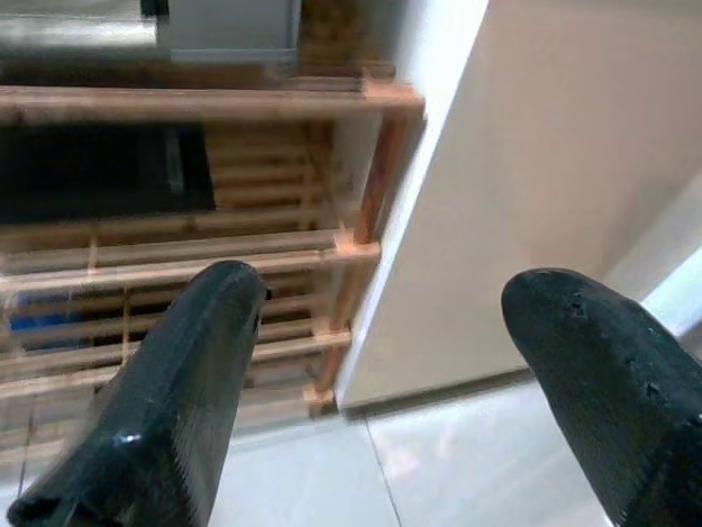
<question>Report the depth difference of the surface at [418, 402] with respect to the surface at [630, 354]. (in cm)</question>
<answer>79.8</answer>
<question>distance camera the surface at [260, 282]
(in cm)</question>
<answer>10.1</answer>
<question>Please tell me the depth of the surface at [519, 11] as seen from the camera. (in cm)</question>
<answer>29.4</answer>
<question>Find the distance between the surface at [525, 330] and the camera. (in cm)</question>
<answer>9.5</answer>
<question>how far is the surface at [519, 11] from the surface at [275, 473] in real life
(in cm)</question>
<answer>72.7</answer>
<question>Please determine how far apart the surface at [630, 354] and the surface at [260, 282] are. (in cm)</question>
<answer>7.0</answer>
